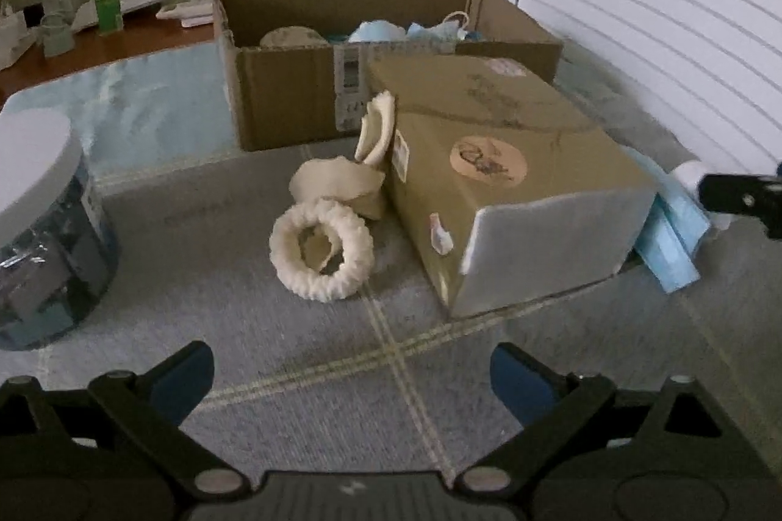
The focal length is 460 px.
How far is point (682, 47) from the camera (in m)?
0.29
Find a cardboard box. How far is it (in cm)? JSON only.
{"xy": [288, 95], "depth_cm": 24.6}
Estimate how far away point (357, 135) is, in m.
0.28
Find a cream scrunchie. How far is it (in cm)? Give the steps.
Position in the image: (312, 285)
Endpoints: (271, 260), (372, 241)
Size in pixels = sqrt((372 - 271)^2 + (260 - 241)^2) = 103 px
Actual size: about 4.4 cm
Distance = focal length * actual size / size in pixels = 460 * 4.4 / 103 = 19.7 cm
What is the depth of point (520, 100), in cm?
19.7
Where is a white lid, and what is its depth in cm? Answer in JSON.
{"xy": [3, 175], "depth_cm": 14.1}
